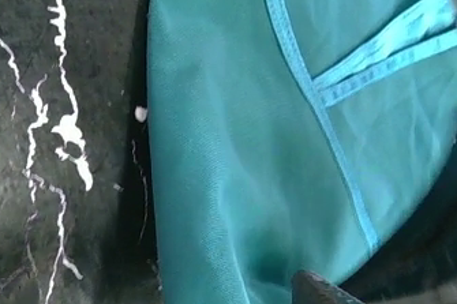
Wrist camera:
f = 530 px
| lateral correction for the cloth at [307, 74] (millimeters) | 63 right |
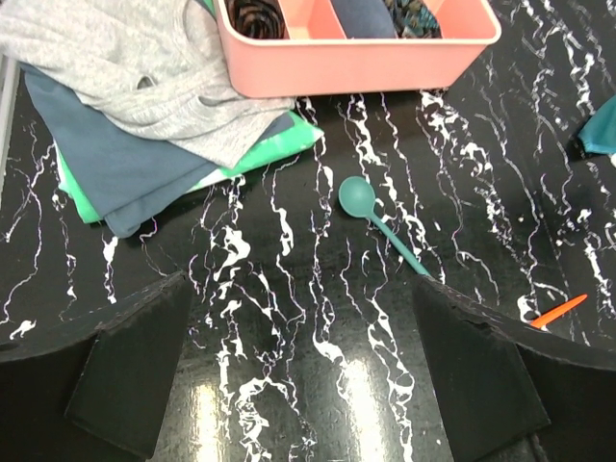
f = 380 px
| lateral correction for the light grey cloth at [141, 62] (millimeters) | 180 left |
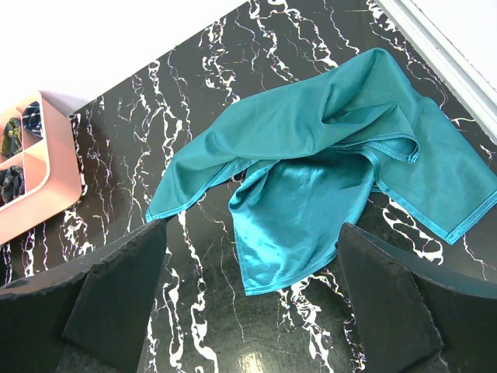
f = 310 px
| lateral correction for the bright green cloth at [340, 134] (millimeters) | 104 right |
